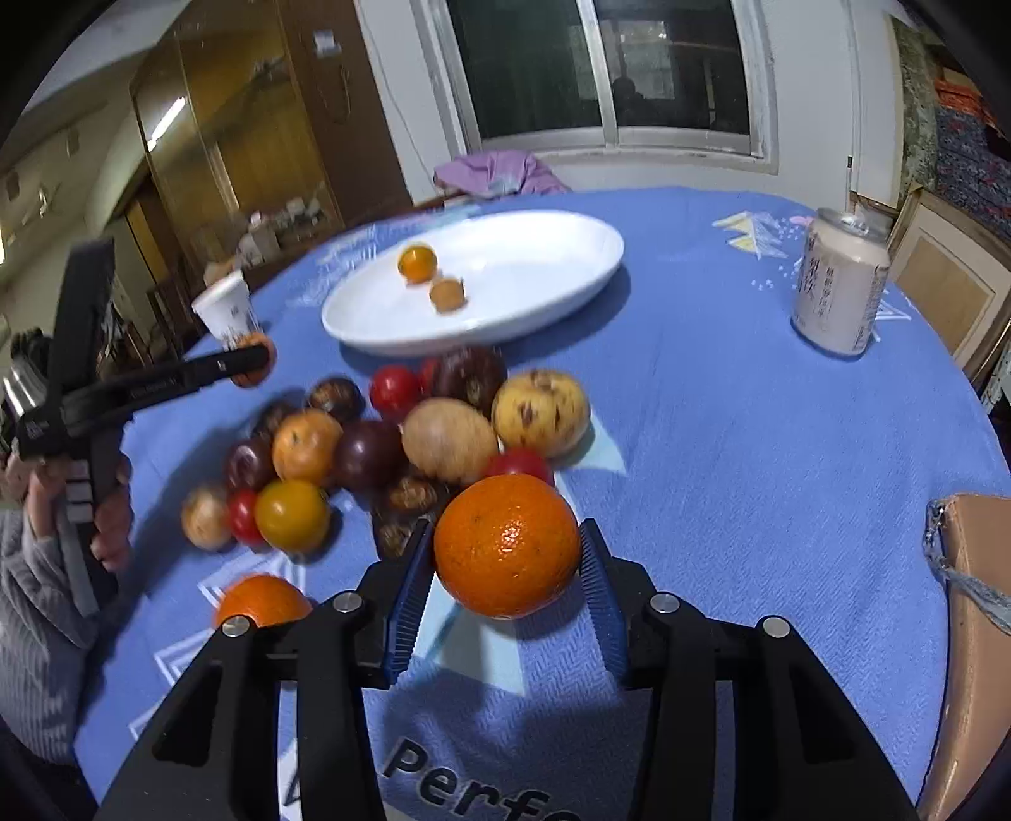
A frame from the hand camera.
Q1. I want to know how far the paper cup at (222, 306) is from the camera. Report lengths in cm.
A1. Close to 32.5 cm.

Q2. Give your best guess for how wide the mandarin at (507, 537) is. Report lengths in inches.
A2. It's about 1.7 in across.

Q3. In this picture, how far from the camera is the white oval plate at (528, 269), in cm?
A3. Somewhere near 32.8 cm.

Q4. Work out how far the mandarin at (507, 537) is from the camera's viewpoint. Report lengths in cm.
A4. Its depth is about 10.3 cm.

